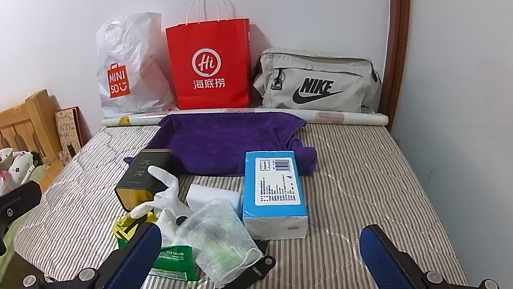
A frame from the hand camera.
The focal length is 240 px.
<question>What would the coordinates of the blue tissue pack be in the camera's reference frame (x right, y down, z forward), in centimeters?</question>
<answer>[1.8, 6.3, 33.1]</answer>
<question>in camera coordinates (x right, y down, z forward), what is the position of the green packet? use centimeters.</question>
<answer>[-11.9, 14.4, 28.5]</answer>
